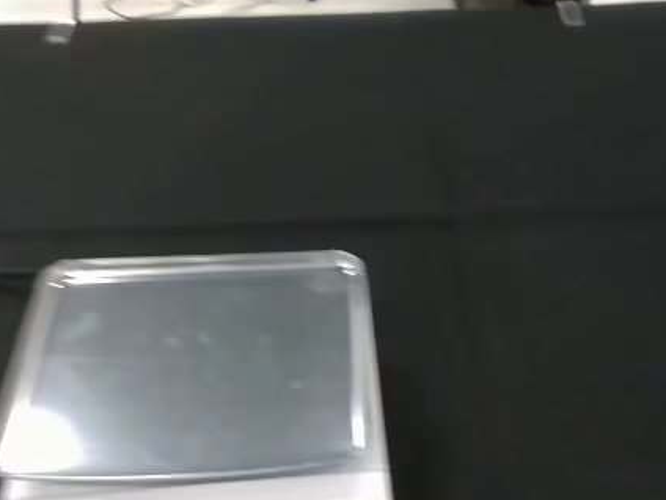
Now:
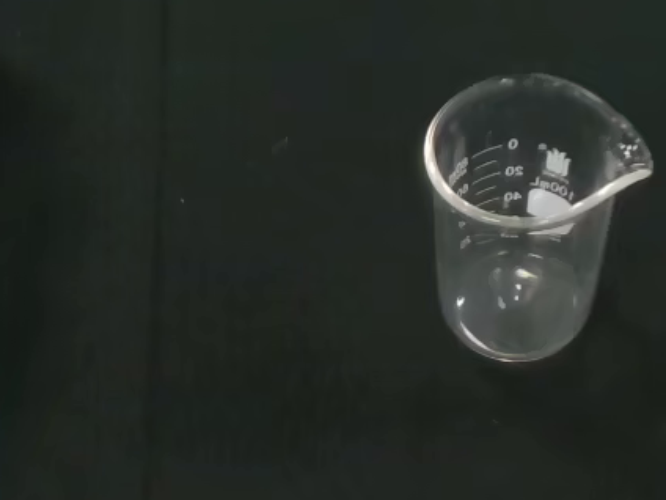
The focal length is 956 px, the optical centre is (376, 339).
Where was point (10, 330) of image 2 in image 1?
out of view
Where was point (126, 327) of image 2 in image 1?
out of view
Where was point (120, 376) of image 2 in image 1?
out of view
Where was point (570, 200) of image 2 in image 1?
out of view
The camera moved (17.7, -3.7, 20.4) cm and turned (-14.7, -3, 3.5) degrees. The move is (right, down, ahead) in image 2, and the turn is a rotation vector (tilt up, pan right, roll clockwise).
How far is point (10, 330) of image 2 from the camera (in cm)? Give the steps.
Same point in image 1: out of view, so can't triangulate
Depth ≈ 32.3 cm
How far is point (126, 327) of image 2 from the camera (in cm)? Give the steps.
Same point in image 1: out of view, so can't triangulate
Depth ≈ 32.1 cm
